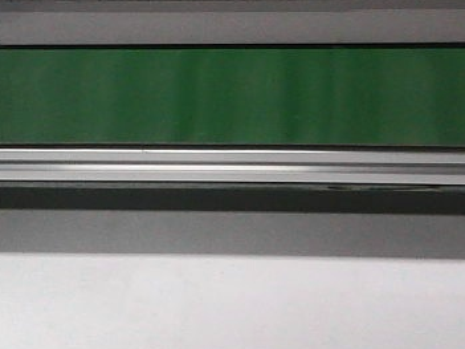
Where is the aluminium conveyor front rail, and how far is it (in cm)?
(195, 166), 36.6 cm
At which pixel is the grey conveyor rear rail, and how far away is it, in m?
(406, 27), 0.680 m
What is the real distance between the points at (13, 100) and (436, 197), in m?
0.28
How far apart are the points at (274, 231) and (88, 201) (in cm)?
12.7
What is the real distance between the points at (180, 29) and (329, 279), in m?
0.40
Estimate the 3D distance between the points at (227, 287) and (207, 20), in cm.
38.9
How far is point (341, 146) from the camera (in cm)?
35.3
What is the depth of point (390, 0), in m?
0.67
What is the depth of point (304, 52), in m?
0.48
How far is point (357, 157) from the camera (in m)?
0.36
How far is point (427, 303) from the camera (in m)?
0.34
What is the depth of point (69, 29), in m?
0.69
